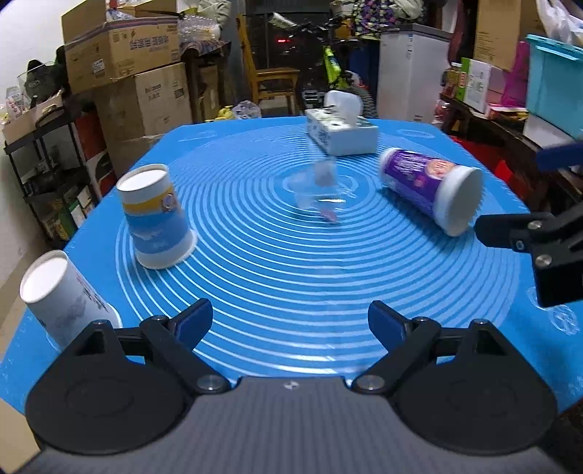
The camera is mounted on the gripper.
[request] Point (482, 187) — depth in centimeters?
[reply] 24.2
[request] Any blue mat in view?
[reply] yes
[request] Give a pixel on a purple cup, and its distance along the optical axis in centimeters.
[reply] (430, 187), 24.5 cm
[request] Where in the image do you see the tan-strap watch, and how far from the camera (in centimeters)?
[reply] tan-strap watch not visible
